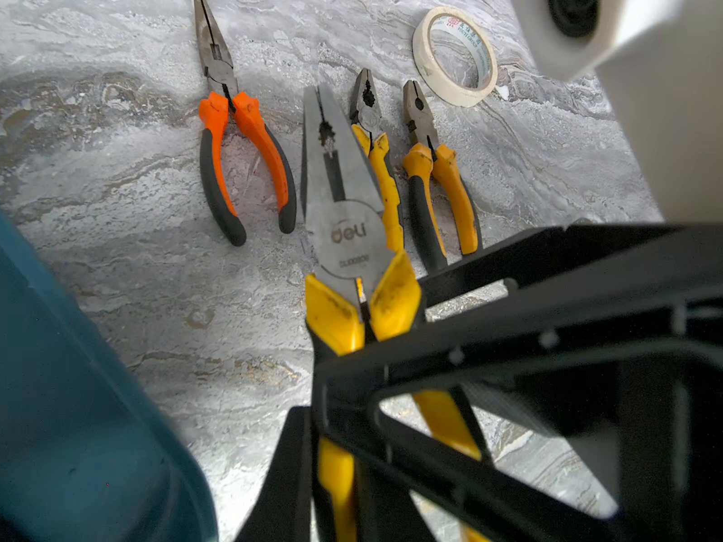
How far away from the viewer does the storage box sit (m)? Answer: 0.13
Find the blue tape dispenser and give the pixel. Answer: not in this picture
